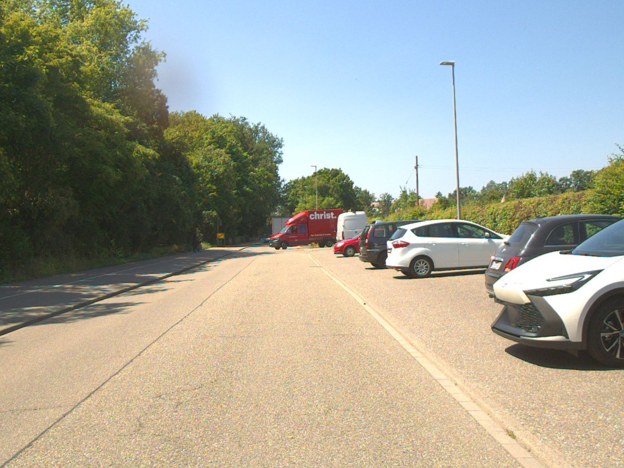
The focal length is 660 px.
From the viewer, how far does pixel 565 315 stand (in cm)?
692

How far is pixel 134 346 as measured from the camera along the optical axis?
9071mm

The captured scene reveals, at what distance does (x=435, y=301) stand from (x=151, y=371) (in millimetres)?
7266

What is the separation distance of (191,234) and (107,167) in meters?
37.4

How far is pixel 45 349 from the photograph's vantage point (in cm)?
932

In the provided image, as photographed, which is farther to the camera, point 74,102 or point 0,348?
point 74,102

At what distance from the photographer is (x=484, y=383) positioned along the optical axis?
655cm

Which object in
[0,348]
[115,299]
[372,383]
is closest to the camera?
[372,383]

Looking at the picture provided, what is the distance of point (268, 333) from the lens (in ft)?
32.2

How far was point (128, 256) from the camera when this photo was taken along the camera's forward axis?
39.9 m

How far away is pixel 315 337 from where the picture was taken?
961cm

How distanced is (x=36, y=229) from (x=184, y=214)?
2637cm

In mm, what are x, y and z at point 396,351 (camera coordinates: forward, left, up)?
(8430, -1060, -1410)

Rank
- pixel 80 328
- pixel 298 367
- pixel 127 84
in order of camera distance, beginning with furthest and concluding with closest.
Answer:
1. pixel 127 84
2. pixel 80 328
3. pixel 298 367

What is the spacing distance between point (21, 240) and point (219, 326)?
16480 millimetres

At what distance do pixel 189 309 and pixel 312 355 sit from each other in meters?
5.86

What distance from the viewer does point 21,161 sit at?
2547cm

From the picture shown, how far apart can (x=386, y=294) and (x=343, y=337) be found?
5607 mm

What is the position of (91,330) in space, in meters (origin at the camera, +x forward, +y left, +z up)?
(10.88, 3.65, -1.53)

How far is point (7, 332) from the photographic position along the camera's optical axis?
11.6m

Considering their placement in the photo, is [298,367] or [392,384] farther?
[298,367]

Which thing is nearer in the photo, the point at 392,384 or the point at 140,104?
the point at 392,384

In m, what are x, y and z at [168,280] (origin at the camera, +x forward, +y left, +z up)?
(24.18, 5.28, -1.63)
